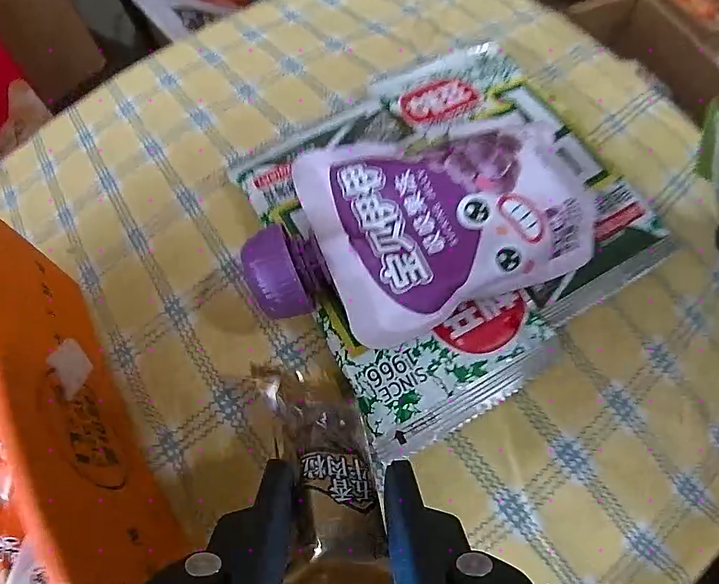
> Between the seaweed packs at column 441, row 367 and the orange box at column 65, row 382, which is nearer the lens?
The orange box.
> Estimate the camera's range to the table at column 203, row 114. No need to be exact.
23 cm.
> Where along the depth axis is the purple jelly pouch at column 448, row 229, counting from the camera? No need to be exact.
16 cm.
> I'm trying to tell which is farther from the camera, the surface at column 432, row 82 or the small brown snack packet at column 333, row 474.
The surface at column 432, row 82.
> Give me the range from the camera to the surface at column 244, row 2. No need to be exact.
55 cm.
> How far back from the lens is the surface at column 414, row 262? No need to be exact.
15 cm.
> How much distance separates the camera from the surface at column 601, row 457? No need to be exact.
15 cm.
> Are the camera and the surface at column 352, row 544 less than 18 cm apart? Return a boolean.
True
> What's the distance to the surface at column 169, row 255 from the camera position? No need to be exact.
20 cm.
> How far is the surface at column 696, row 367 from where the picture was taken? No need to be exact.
16 cm.
